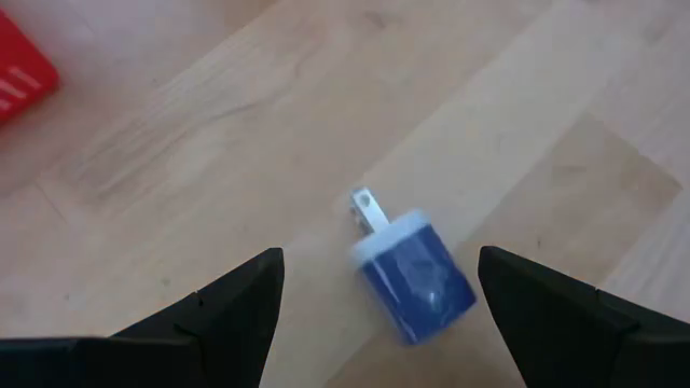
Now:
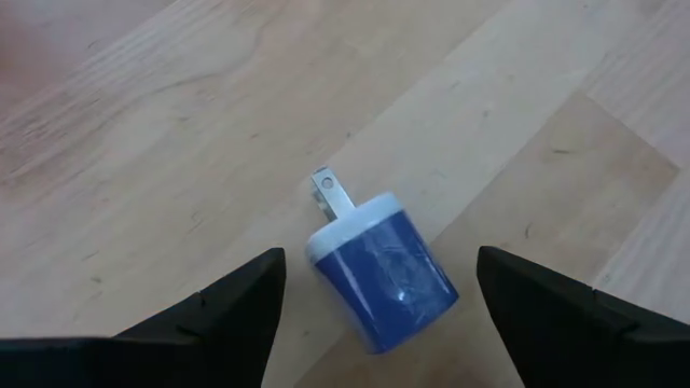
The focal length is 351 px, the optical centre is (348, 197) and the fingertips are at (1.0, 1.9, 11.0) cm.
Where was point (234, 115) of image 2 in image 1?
[278, 139]
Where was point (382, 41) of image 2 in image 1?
[405, 71]
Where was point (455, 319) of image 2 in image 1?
[476, 320]
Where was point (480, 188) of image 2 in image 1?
[496, 203]
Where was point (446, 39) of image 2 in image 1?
[463, 69]
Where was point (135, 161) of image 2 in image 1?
[196, 179]
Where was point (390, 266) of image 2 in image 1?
[420, 273]
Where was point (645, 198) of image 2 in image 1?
[648, 213]
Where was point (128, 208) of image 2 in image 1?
[191, 220]
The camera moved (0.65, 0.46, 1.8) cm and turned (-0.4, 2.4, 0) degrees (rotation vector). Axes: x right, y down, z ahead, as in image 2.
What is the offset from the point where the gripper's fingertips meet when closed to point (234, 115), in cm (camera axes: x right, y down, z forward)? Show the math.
In image 1: (278, 139)
Lens distortion: small
Corrected for the turn = (278, 139) rotated by (0.4, -2.4, 0) degrees = (262, 136)
Disparity in x = 262 − 234 = 28 px
Pixels from centre = 262 − 348 = -86 px
Depth = (focal length × move right − pixels from centre × move ahead) / disparity = (351 × 0.65 − (-86) × 1.8) / 28 = (228.15 − (-154.8)) / 28 = 382.95 / 28 = 13.7 cm
Right of the camera = (x − centre x) × depth / focal length = (234 − 348) × 13.7 / 351 = -4.4 cm
Down from the camera = (y − centre y) × depth / focal length = (115 − 197) × 13.7 / 351 = -3.2 cm
From the fingertips = (right, down, depth) − fingertips = (-4.4, -3.2, 13.7) − (1.0, 1.9, 11.0) = (-5.4, -5.1, 2.7) cm
Between the fingers? no
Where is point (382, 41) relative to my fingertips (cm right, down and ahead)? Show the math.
In image 1: (405, 71)
Lens distortion: small
Corrected for the turn = (405, 71) rotated by (0.4, -2.4, 0) degrees = (390, 69)
Disparity in y = 69 − 41 = 28 px
Pixels from centre = 69 − 197 = -128 px
Depth = (focal length × move down − pixels from centre × move ahead) / disparity = (351 × 0.46 − (-128) × 1.8) / 28 = (161.46 − (-230.4)) / 28 = 391.86 / 28 = 14.0 cm
Right of the camera = (x − centre x) × depth / focal length = (382 − 348) × 14.0 / 351 = 1.4 cm
Down from the camera = (y − centre y) × depth / focal length = (41 − 197) × 14.0 / 351 = -6.2 cm
From the fingertips = (right, down, depth) − fingertips = (1.4, -6.2, 14.0) − (1.0, 1.9, 11.0) = (0.4, -8.1, 3.0) cm
Between the fingers? no
